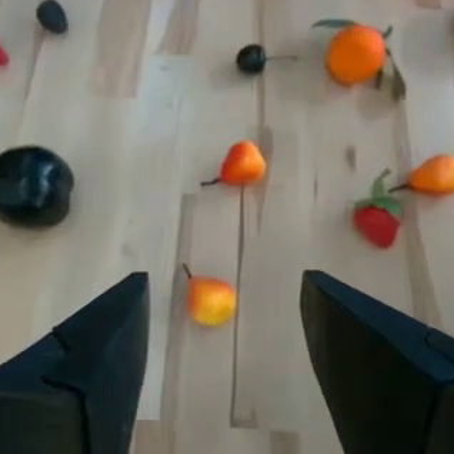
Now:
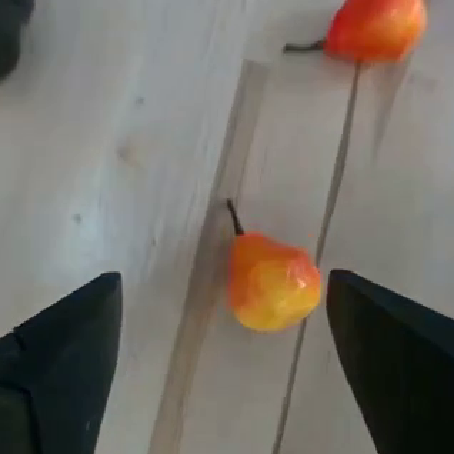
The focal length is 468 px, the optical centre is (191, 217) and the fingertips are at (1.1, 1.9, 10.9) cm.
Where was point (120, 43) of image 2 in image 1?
[117, 195]
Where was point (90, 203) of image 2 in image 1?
[110, 276]
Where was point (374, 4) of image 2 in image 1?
[238, 157]
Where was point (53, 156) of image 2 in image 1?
[89, 255]
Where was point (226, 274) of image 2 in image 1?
[188, 300]
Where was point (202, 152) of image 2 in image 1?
[167, 241]
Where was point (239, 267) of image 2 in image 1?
[194, 295]
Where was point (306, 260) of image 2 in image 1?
[229, 287]
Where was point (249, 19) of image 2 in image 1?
[181, 174]
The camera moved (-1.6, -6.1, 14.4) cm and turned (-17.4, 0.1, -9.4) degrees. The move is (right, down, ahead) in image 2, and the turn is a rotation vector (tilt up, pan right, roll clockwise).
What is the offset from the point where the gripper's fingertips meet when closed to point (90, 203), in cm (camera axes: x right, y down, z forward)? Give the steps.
In image 1: (110, 276)
Lens distortion: small
Without the rotation = (110, 276) rotated by (17.4, -0.1, 9.4) degrees = (111, 119)
Parallax in y = 119 - 203 = -84 px
Pixels from centre = 119 - 217 = -98 px
Depth = (focal length · move down - pixels from centre · move ahead) / parallax = (468 · (-6.1) - (-98) · 14.4) / (-84) = (-2854.8 - (-1411.2)) / (-84) = -1443.6 / (-84) = 17.2 cm
Right of the camera = (x - centre x) · depth / focal length = (90 - 191) · 17.2 / 468 = -3.7 cm
Down from the camera = (y - centre y) · depth / focal length = (203 - 217) · 17.2 / 468 = -0.5 cm
Offset = (right, down, depth) - fingertips = (-3.7, -0.5, 17.2) - (1.1, 1.9, 10.9) = (-4.8, -2.4, 6.3) cm
Between the fingers? no
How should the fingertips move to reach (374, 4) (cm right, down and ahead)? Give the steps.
In image 1: (238, 157)
Lens distortion: small
Without the rotation = (238, 157) rotated by (17.4, -0.1, 9.4) degrees = (264, 12)
Parallax in x = 264 - 374 = -110 px
Pixels from centre = 264 - 191 = 73 px
Depth = (focal length · move right - pixels from centre · move ahead) / parallax = (468 · (-1.6) - 73 · 14.4) / (-110) = (-748.8 - 1051.2) / (-110) = -1800 / (-110) = 16.4 cm
Right of the camera ≈ 6.5 cm
Down from the camera ≈ -7.6 cm
Offset = (right, down, depth) - fingertips = (6.5, -7.6, 16.4) - (1.1, 1.9, 10.9) = (5.4, -9.5, 5.5) cm
Between the fingers? no
